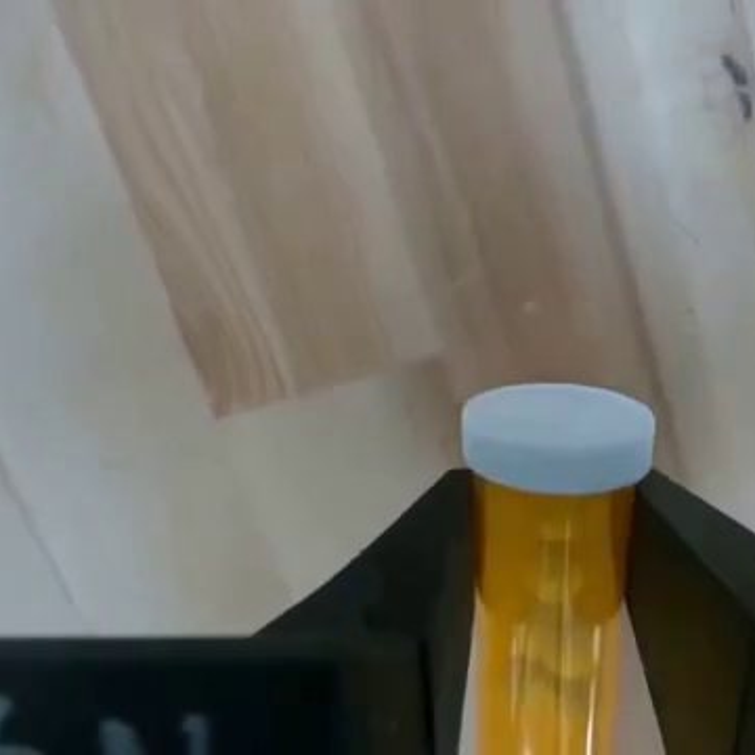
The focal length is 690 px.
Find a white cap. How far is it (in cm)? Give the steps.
Position in the image: (561, 437)
Opposite edges: (462, 438), (653, 438)
Size in pixels = 653 - 462 = 191 px
Physical size ≈ 2.6 cm
Distance = focal length · physical size / size in pixels = 690 · 2.6 / 191 = 9.4 cm
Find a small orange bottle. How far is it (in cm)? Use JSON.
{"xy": [554, 577], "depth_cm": 9.3}
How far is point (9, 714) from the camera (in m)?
0.036
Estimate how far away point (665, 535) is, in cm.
8.2
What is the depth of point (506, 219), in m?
0.114
